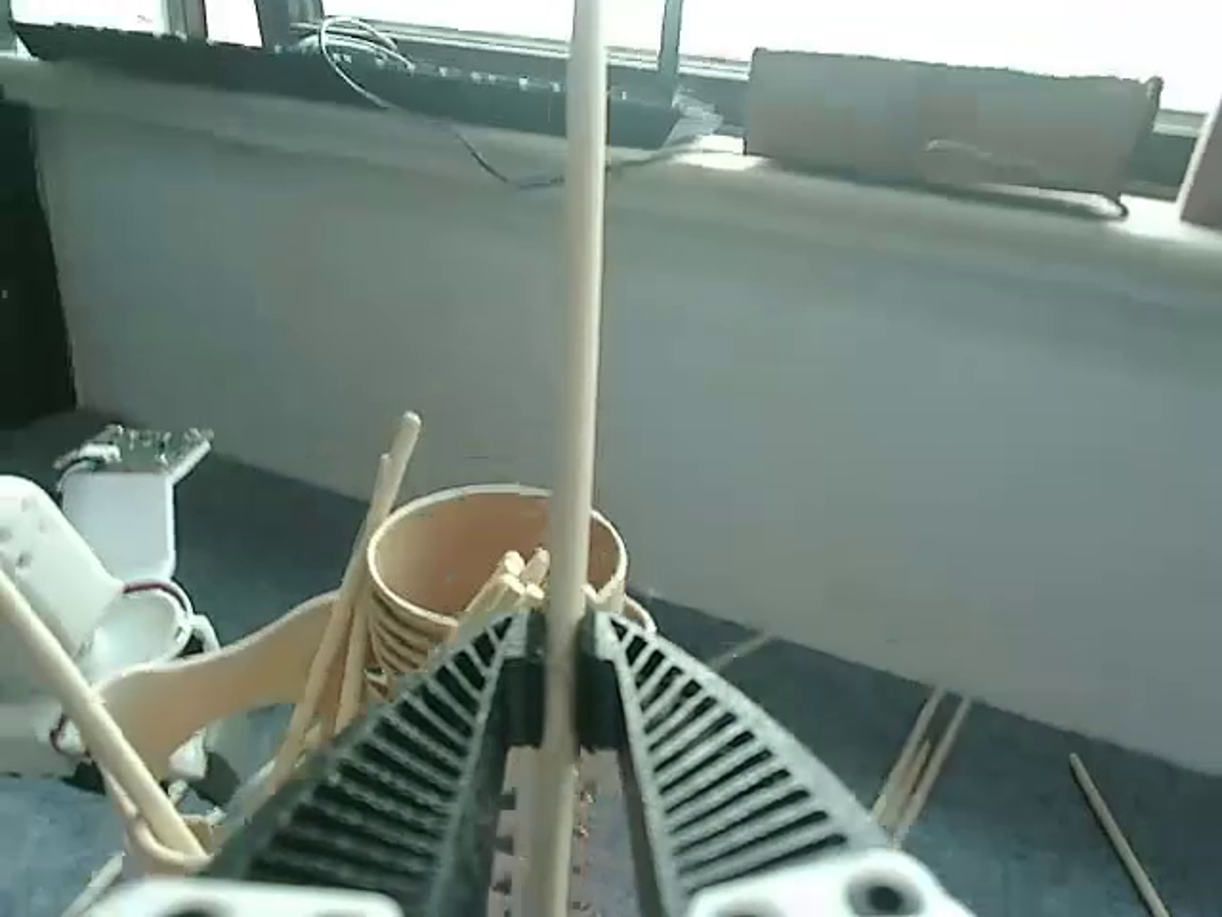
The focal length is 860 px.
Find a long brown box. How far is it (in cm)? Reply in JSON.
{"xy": [946, 119], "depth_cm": 42.5}
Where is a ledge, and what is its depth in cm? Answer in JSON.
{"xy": [1068, 224], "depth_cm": 41.0}
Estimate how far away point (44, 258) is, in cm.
76.1
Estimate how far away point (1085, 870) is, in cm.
42.7
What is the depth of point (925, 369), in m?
0.49
